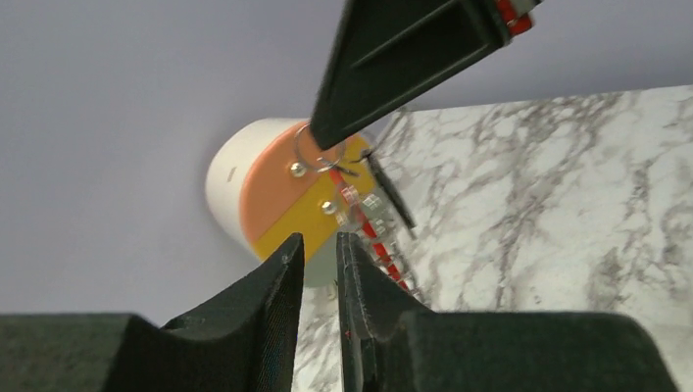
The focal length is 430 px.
**Question:** I want to know how far the spot at pixel (110, 355) is from the camera. Use mm. A rough figure will do.
**Answer:** The spot at pixel (110, 355) sits about 31 mm away.

**Question:** Is the spot at pixel (483, 19) further back in the scene than the spot at pixel (44, 236)? Write 1 for yes and 0 for no.
**Answer:** 0

**Question:** How far off is the spot at pixel (231, 156) from whoever took this picture? Use mm. A rough figure will do.
**Answer:** Somewhere near 623 mm.

